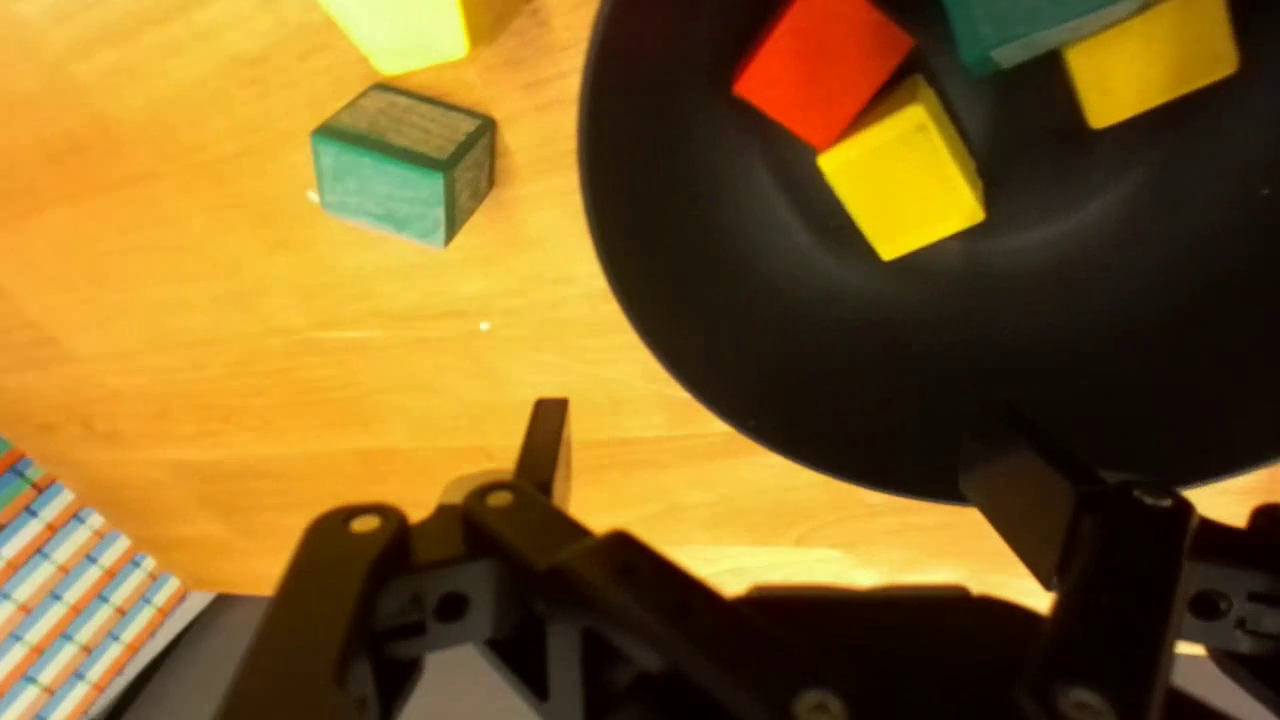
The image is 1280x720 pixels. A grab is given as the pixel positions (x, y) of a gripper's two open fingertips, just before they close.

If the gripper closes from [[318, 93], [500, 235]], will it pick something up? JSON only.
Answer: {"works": true}

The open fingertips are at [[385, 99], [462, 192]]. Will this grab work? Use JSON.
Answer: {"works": false, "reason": "too_narrow"}

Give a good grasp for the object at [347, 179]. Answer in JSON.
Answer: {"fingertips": [[349, 50], [491, 231]]}

